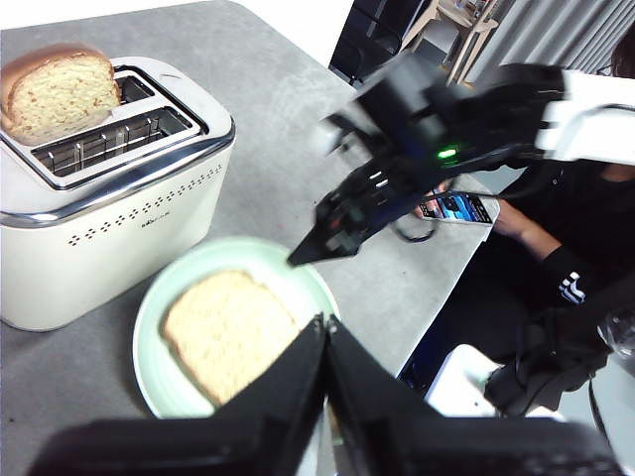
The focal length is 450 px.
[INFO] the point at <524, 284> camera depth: 1031 mm.
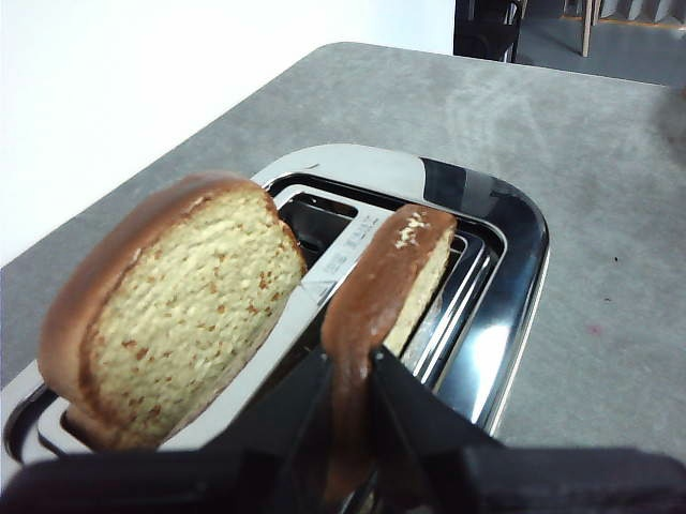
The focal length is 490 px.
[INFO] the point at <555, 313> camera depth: 404 mm.
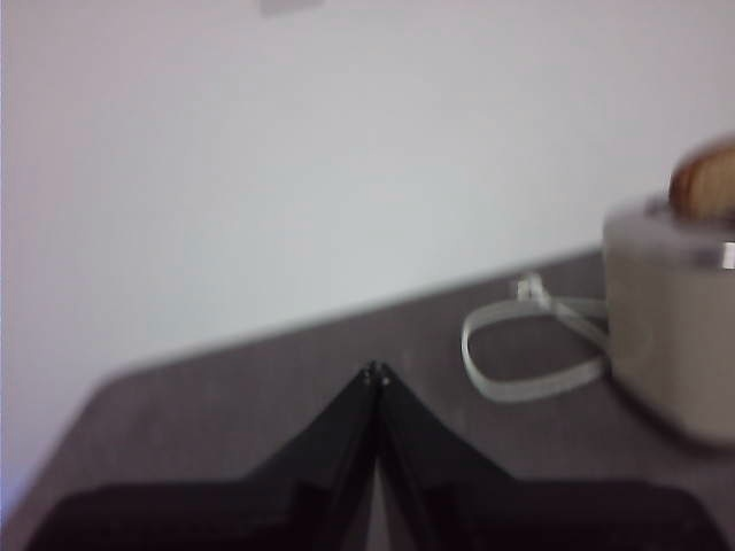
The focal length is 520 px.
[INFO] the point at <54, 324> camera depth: 759 mm.
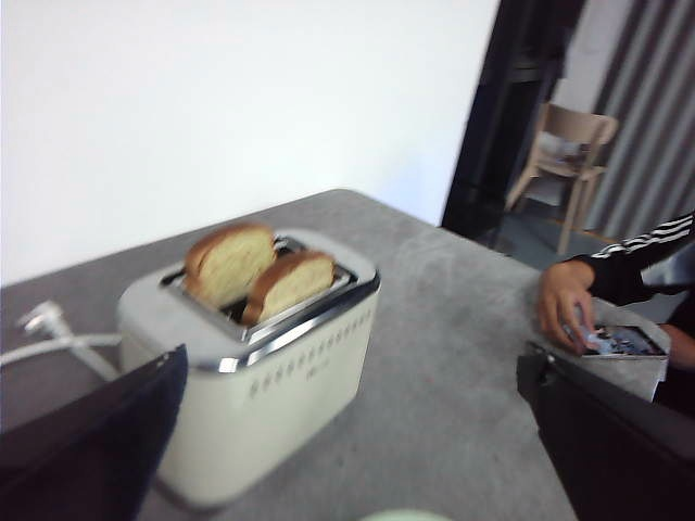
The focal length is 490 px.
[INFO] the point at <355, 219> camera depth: 1103 mm.
